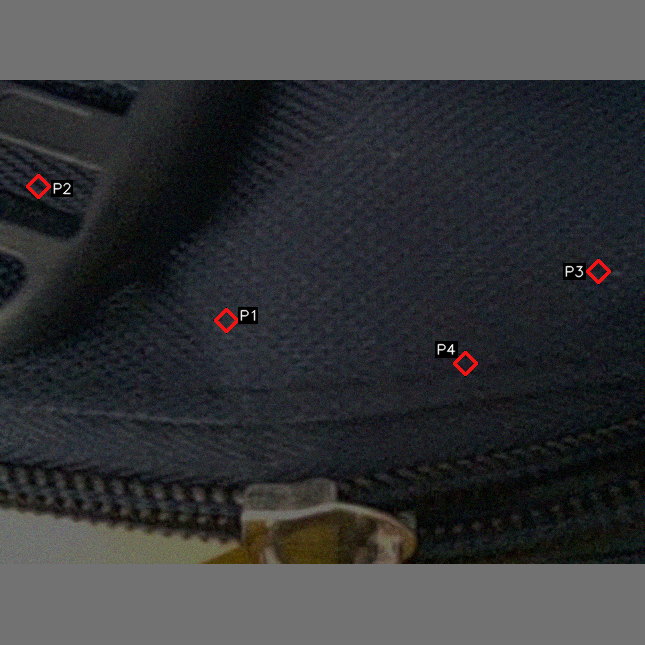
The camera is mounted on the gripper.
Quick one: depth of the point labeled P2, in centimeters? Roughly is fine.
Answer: 6 centimeters
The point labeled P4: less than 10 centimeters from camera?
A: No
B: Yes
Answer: B
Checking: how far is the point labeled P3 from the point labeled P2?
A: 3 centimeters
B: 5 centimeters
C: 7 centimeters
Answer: B
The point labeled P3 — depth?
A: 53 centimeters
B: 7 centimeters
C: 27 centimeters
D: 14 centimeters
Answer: B
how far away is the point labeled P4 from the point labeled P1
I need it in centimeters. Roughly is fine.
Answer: 2 centimeters
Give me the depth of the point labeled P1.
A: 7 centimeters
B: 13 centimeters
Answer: A
